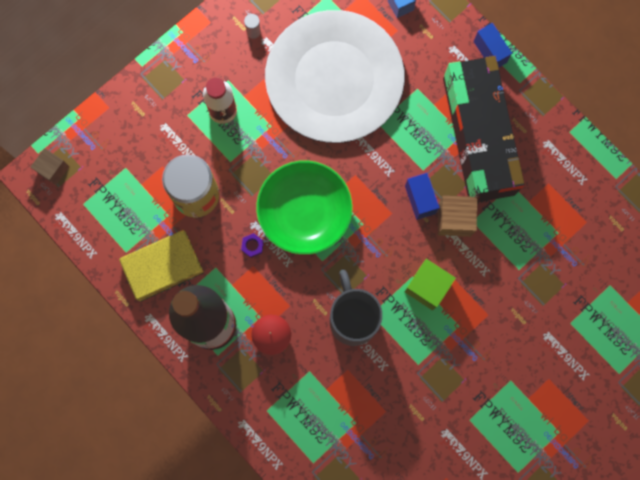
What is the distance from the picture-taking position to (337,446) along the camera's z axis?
1.380m

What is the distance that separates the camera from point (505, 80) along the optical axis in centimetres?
148.9

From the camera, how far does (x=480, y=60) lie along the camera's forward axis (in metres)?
1.419

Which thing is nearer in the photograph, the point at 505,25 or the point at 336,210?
the point at 336,210

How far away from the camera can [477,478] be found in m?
1.372

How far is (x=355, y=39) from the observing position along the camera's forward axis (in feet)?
4.897

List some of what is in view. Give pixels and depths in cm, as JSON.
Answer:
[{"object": "cube", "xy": [429, 284], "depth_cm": 137.3}, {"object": "bottle", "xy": [202, 317], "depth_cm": 118.2}]

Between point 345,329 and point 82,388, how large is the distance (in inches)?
42.43

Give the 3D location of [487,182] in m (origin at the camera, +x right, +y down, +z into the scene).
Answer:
(0.255, -0.087, 1.383)

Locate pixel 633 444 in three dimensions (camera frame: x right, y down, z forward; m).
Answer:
(0.477, 0.311, 1.382)

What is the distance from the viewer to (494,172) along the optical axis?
4.548 ft

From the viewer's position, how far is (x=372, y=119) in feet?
4.791

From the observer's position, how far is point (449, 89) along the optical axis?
57.03 inches

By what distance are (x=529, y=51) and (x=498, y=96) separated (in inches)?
42.79

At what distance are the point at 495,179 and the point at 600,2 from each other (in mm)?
1291

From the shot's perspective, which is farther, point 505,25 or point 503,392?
point 505,25

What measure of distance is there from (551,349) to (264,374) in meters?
0.446

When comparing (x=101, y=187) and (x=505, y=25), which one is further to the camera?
(x=505, y=25)
